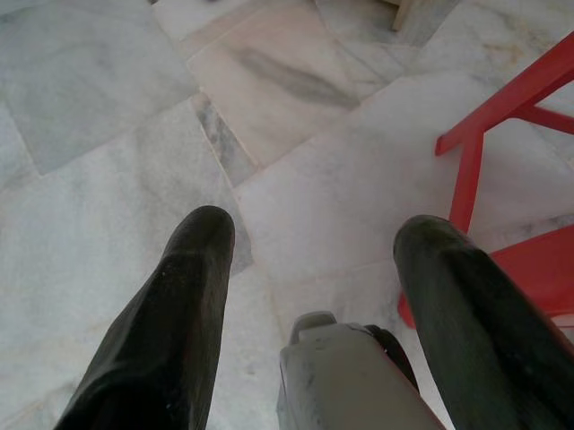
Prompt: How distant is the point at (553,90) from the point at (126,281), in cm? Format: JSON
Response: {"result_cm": 59.9}

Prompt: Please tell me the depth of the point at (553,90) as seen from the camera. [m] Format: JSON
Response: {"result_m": 0.369}

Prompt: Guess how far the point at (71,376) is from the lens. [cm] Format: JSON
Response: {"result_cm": 51.7}

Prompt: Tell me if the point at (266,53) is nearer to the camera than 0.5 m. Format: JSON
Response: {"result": false}

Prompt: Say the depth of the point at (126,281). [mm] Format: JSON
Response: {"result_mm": 556}

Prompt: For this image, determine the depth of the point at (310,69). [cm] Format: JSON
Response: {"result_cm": 66.3}

